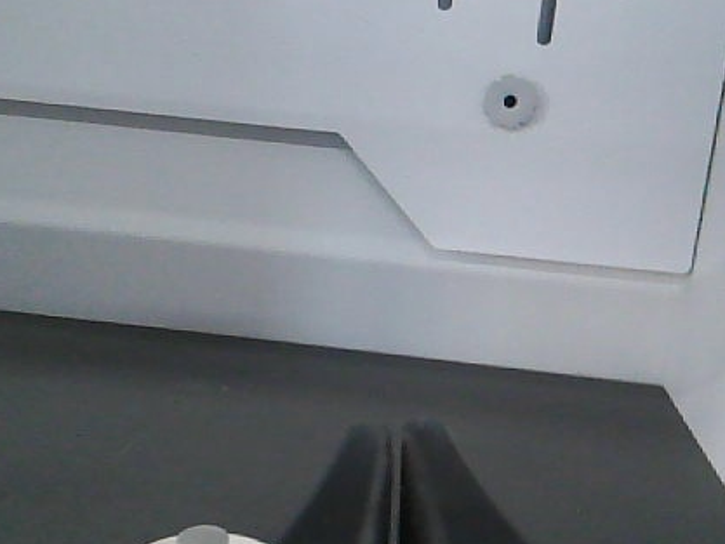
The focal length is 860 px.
Between the spot at (548, 445) and the spot at (345, 324), which is at greater depth?
Answer:
spot at (345, 324)
Between the spot at (678, 530) and the spot at (289, 120), which is at greater depth?
Answer:
spot at (289, 120)
Between the spot at (195, 485) and the spot at (534, 32), which is at greater depth?
Answer:
spot at (534, 32)
how far away is the spot at (79, 26) from the camera in this shot
(in mm) Digits only.
Answer:
876
